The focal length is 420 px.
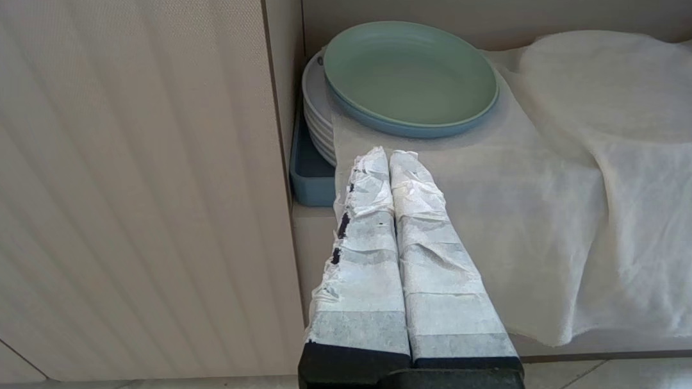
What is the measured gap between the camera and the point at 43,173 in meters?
0.351

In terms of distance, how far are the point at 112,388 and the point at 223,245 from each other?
445 mm

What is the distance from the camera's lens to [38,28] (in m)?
0.262

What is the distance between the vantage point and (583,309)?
51.8cm

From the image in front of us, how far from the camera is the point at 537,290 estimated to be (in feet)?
1.629

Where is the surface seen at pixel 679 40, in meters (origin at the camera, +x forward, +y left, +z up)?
(0.649, -0.536, 0.247)

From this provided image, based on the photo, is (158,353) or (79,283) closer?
(79,283)

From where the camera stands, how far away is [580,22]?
2.053 ft

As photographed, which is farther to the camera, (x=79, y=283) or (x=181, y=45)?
(x=79, y=283)

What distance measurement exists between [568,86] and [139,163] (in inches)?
18.63

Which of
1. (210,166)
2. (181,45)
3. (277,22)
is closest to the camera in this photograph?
(181,45)

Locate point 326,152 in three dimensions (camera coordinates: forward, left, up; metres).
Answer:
(0.423, 0.019, 0.042)

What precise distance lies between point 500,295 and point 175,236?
380 mm

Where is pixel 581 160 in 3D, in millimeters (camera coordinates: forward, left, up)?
(418, -241, 35)

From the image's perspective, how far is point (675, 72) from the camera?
0.505 meters

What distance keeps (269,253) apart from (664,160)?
1.363 feet

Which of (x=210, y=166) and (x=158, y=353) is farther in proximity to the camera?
(x=158, y=353)

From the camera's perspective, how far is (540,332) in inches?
21.39

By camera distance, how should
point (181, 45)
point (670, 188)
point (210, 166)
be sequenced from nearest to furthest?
point (181, 45) < point (210, 166) < point (670, 188)

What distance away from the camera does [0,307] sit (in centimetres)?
51.3

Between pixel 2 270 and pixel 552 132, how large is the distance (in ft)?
2.013

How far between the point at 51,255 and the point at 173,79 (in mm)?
276

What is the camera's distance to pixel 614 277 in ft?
1.570
